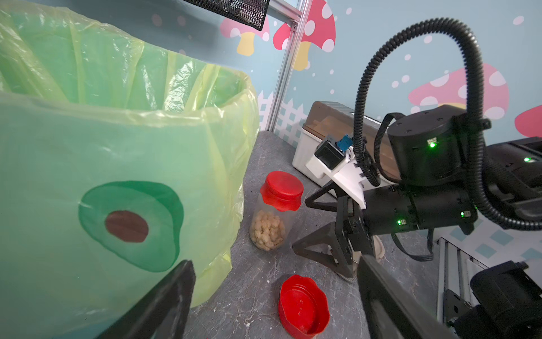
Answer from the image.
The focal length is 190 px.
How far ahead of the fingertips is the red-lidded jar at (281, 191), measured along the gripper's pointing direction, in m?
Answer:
0.181 m forward.
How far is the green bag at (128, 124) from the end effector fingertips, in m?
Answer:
Around 0.088 m to the green bag at (128, 124).
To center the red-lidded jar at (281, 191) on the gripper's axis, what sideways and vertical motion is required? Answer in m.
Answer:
Aligning the claw with the red-lidded jar at (281, 191) in the end effector's frame takes 0.012 m right and 0.079 m down.
